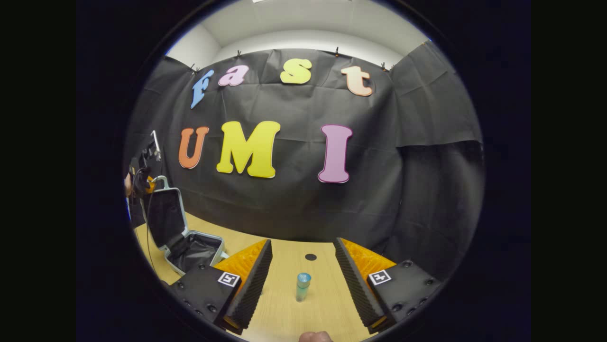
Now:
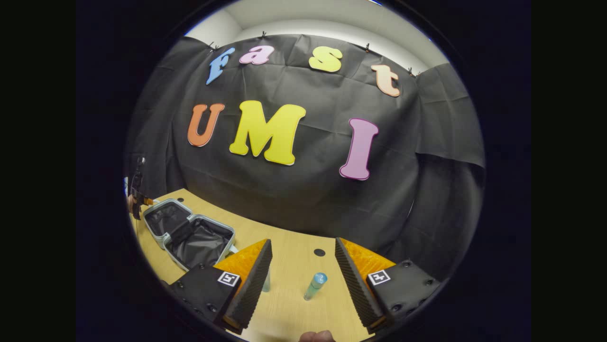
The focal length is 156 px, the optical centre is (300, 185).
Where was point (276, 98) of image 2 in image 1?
[253, 117]
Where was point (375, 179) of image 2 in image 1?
[357, 179]
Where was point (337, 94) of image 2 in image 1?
[309, 104]
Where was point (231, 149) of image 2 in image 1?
[218, 168]
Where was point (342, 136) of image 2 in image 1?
[317, 144]
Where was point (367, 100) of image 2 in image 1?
[339, 105]
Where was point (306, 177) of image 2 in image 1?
[287, 187]
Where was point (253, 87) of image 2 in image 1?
[232, 108]
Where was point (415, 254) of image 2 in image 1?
[413, 248]
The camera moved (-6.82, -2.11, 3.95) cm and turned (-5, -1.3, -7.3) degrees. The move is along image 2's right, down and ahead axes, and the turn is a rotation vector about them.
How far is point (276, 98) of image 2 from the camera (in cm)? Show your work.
Same point in image 1: (253, 117)
Lens distortion: too large to triangulate
Depth ≈ 72.4 cm
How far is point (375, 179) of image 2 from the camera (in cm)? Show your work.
Same point in image 1: (357, 179)
Lens distortion: too large to triangulate
Depth ≈ 77.1 cm
